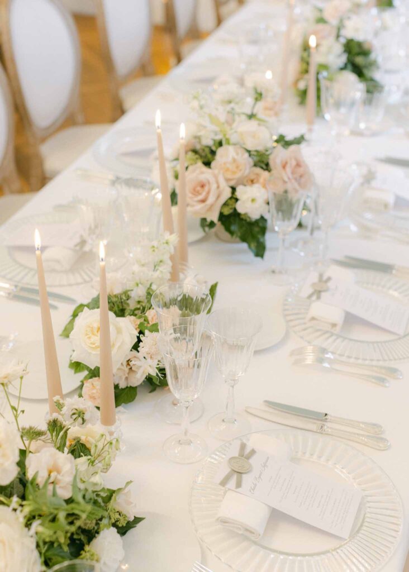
The true length of the stemmed water glass at <185, 315>, not its pixel size, is 0.6 feet.
The true length of the ivory taper candle at <48, 333>, not its pixel size, is 0.8 feet.
The ivory taper candle at <48, 333> and the white place card at <298, 492> sit about 1.2 feet from each other.
